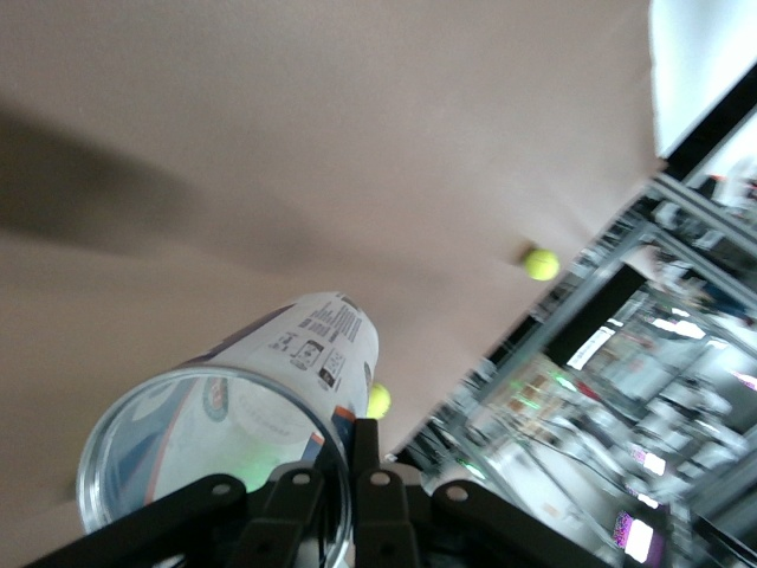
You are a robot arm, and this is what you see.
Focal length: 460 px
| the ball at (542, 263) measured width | 6.7 centimetres |
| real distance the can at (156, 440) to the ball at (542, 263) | 85.6 centimetres |
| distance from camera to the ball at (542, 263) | 91.5 centimetres |
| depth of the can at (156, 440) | 16.7 centimetres |
